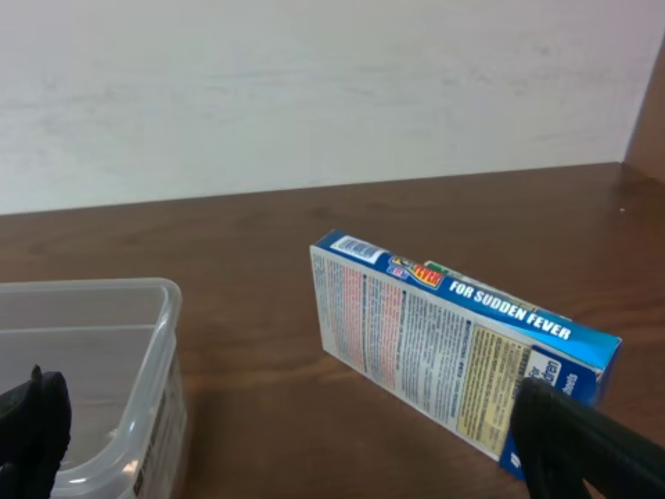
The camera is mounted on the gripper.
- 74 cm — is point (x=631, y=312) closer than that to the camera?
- Yep
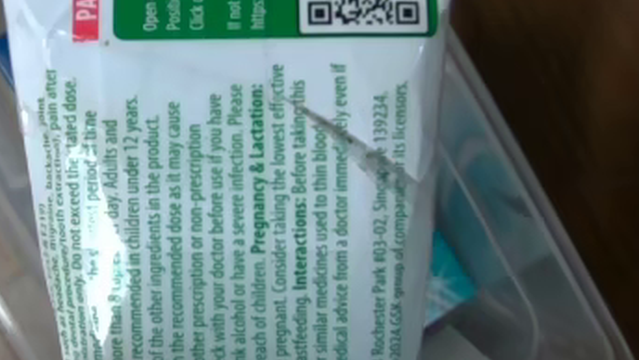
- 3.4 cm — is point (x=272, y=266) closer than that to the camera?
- Nope
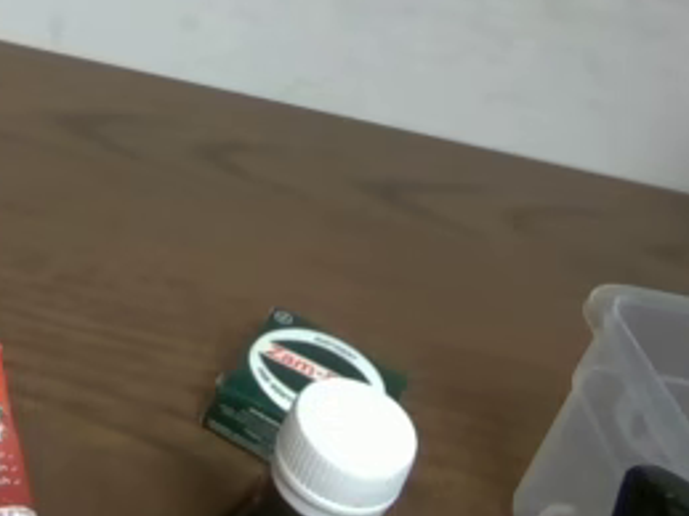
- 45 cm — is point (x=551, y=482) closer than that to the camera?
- Yep
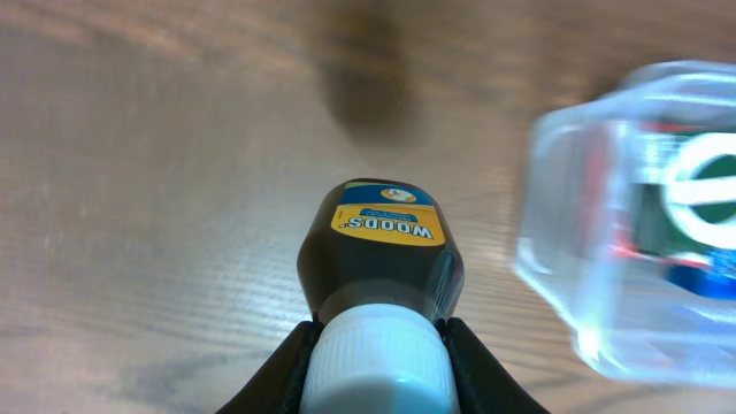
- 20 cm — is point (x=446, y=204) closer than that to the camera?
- Nope
